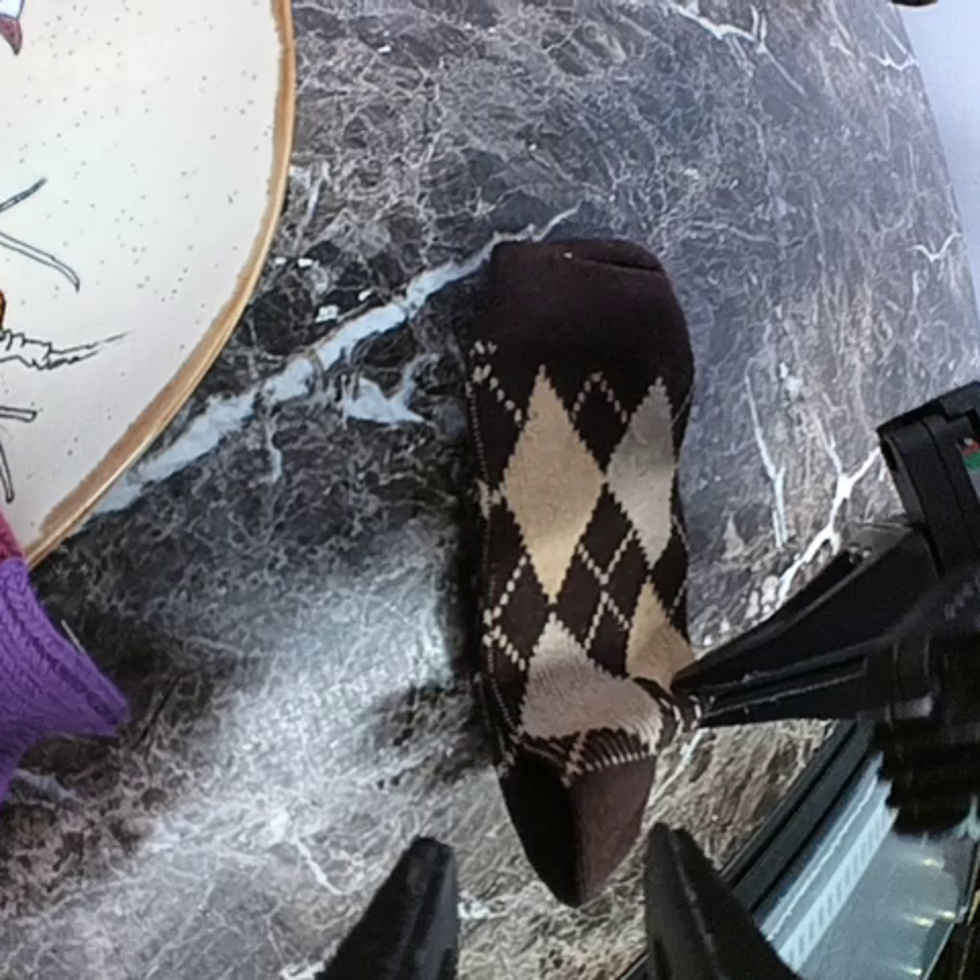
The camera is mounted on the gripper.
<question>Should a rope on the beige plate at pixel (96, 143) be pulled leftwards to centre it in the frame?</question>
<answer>no</answer>
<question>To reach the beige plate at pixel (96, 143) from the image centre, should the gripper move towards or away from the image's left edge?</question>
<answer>towards</answer>
